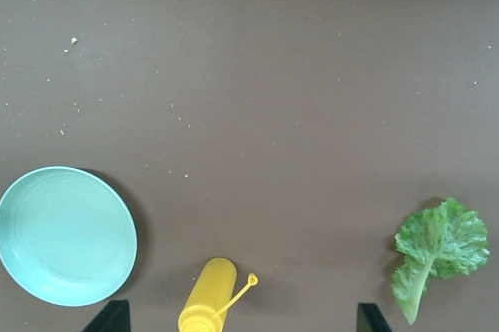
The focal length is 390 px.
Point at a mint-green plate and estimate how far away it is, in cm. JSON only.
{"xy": [64, 226], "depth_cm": 54.2}
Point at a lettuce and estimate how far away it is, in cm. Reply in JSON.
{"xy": [442, 239], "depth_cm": 50.9}
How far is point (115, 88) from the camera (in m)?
0.51
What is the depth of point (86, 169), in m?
0.53
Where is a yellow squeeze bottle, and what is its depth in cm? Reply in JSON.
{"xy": [202, 319], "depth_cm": 40.0}
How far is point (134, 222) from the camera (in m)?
0.54
